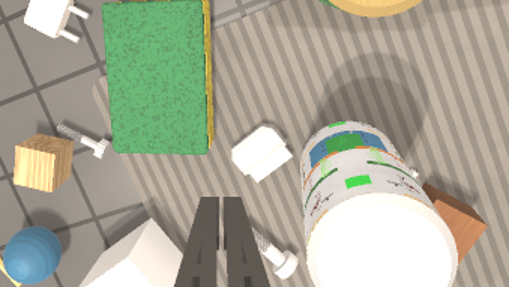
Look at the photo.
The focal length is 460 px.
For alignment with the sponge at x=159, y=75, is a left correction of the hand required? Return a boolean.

True

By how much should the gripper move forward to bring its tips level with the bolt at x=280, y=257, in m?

Depth-wise, along the approach, the bolt at x=280, y=257 lies in front of the fingers by 0.150 m.

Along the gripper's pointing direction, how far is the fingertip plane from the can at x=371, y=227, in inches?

Depth-wise, along the approach, the can at x=371, y=227 lies in front of the fingers by 2.3 in.

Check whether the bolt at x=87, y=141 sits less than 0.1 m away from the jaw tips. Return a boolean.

False

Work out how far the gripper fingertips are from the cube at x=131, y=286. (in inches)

Measured from the fingertips, the cube at x=131, y=286 is 8.5 in away.

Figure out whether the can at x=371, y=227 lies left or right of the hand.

Relative to the gripper, the can at x=371, y=227 is on the right.

